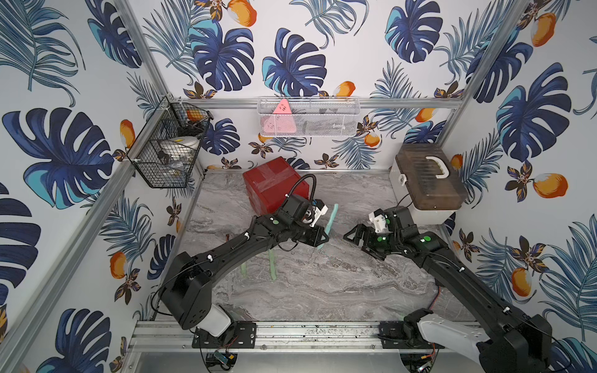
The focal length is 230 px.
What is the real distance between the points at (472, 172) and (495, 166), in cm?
11.2
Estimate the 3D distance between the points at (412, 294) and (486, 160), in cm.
55.6
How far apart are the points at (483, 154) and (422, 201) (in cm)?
26.7
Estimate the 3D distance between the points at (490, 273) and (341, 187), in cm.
66.7
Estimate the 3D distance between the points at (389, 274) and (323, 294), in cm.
26.8
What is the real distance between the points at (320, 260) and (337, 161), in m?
0.556
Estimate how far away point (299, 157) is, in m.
1.212
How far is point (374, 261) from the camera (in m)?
0.929
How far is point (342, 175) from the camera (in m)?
1.229
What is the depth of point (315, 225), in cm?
71.4
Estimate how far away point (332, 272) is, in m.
0.901
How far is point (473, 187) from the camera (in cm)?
91.0
